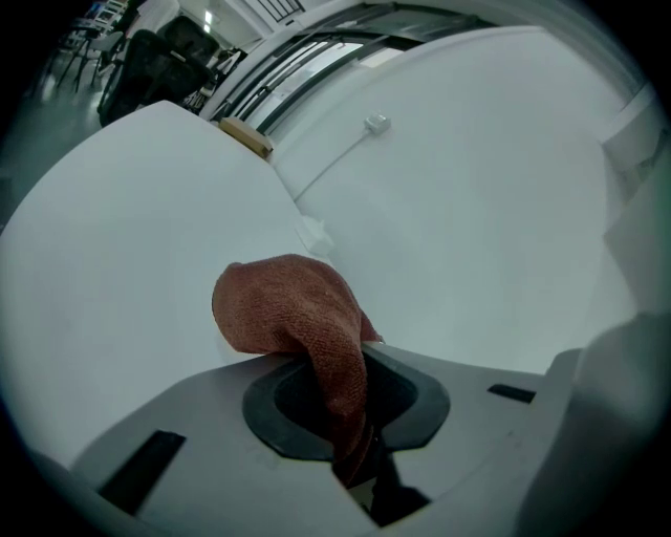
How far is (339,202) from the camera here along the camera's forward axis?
1.999 feet

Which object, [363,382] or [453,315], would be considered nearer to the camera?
[363,382]

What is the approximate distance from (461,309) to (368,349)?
0.517 meters

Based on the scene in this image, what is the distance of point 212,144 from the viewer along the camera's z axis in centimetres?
35.0

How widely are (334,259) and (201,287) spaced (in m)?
0.478

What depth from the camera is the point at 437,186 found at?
477mm

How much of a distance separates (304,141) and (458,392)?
976 millimetres

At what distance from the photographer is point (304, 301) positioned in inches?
3.35

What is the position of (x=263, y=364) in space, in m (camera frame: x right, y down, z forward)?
(-0.037, 0.050, 0.068)

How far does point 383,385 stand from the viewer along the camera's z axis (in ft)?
0.235

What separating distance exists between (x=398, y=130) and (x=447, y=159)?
24.3cm

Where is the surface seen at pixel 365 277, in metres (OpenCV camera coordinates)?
(0.098, 0.042, 0.545)

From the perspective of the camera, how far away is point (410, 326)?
1.533ft

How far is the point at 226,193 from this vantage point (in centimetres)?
28.5

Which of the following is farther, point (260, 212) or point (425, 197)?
point (425, 197)

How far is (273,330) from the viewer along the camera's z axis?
8.1 centimetres

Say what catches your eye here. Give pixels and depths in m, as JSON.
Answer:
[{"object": "tan block", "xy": [243, 137], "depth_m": 0.596}, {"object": "cloth", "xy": [299, 316], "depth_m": 0.079}]

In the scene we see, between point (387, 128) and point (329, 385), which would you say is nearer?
point (329, 385)
